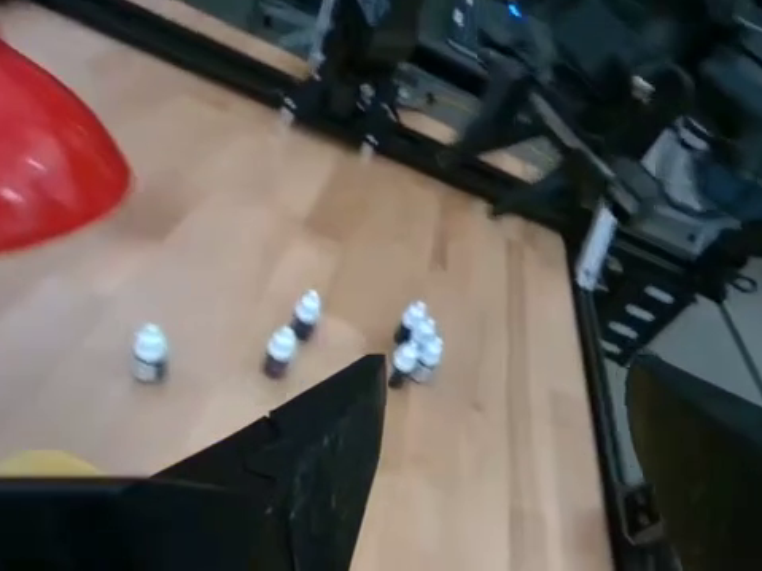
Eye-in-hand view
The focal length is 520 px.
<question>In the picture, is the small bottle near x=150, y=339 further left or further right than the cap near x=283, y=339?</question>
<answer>left</answer>
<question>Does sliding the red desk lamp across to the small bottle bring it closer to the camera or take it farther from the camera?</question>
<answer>farther</answer>
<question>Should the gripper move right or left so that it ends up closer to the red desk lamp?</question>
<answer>left</answer>
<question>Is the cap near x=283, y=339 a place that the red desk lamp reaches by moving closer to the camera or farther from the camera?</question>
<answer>farther</answer>
